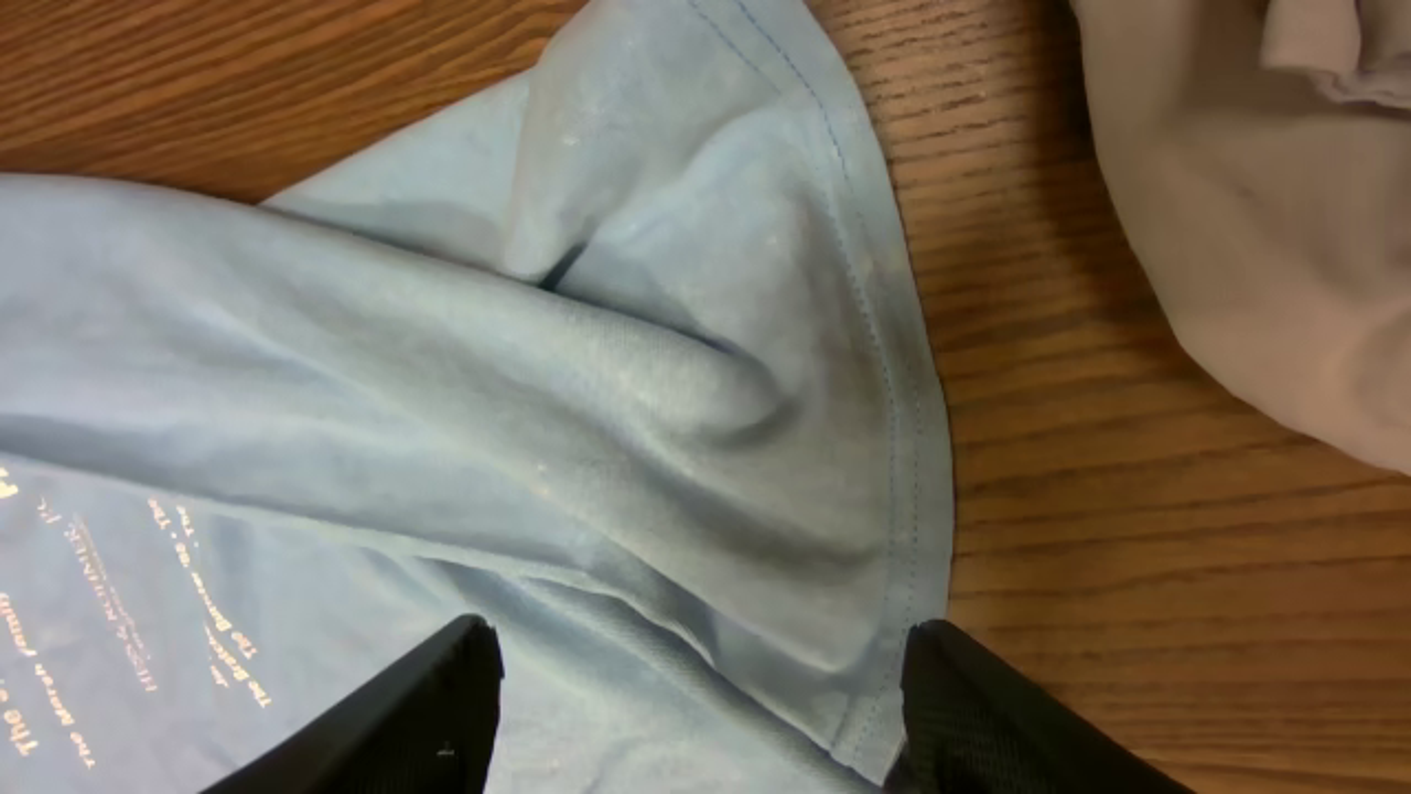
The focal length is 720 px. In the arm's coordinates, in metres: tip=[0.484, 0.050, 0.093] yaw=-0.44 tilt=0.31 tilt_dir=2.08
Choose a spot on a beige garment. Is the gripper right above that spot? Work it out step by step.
Beige garment: at (1257, 173)
Spot straight below the gripper: (792, 447)
Gap right in the picture ≈ 0.072 m
Gap up in the picture ≈ 0.064 m
Picture right, in the arm's axes = (cos(yaw), sin(yaw)) = (cos(-0.44), sin(-0.44)) = (0.905, -0.426)
Picture up, in the arm's axes = (-sin(yaw), cos(yaw)) = (0.426, 0.905)
Move = gap right · picture right + gap up · picture up = 0.072 · (0.905, -0.426) + 0.064 · (0.426, 0.905) = (0.092, 0.027) m
New position = tip + move = (0.484, 0.050) + (0.092, 0.027) = (0.576, 0.077) m
Distance to move = √(0.092² + 0.027²) = 0.096 m
Lined up (within 0.02 m)? 0.096 ≥ 0.02, so no
